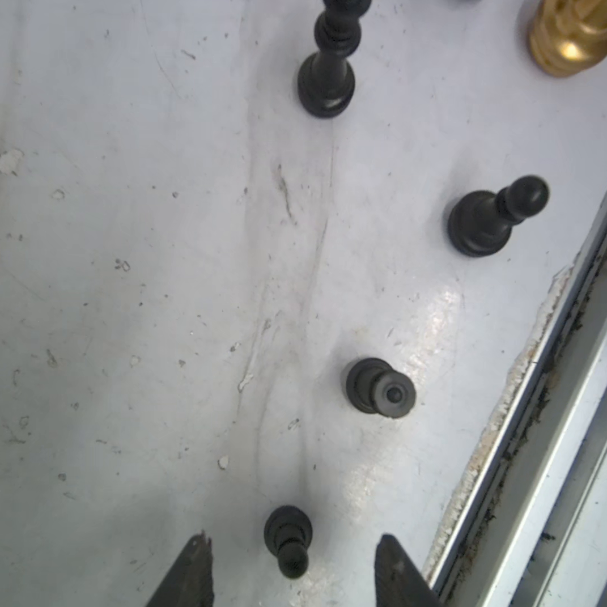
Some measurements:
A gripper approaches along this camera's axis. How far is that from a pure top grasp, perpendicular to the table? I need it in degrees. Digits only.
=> 10
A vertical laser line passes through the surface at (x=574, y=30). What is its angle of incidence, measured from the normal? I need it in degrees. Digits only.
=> 46
